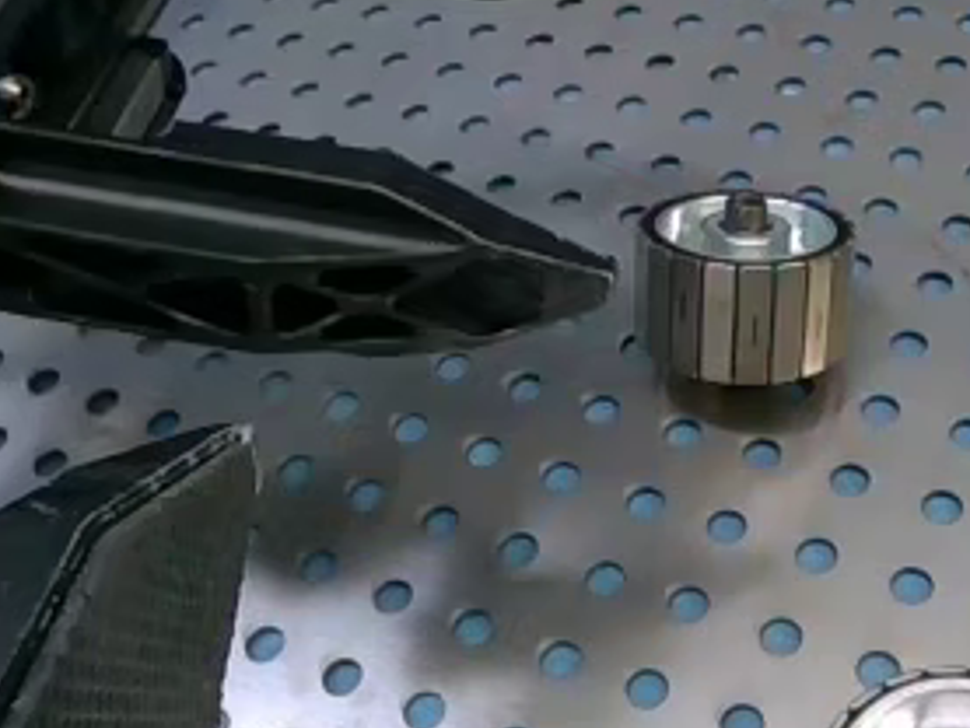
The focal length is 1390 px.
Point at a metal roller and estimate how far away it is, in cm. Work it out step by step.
Location: (747, 274)
Opposite edges: (643, 282), (846, 292)
Apparent span = sqrt((846 - 643)^2 + (292 - 282)^2) = 203 px
Real span: about 3.2 cm
Distance = focal length * real span / apparent span = 1390 * 3.2 / 203 = 21.9 cm
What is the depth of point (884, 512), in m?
0.214
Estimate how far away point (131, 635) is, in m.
0.078
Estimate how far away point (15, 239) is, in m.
0.152
